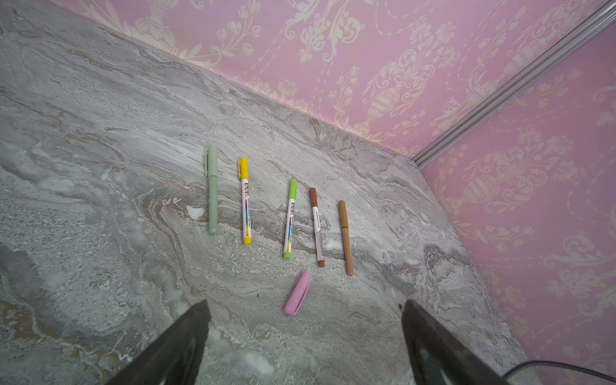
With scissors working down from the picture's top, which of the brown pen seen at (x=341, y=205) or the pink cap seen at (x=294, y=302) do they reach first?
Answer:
The brown pen.
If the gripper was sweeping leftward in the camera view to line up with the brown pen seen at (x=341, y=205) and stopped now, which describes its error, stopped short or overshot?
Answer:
Overshot.
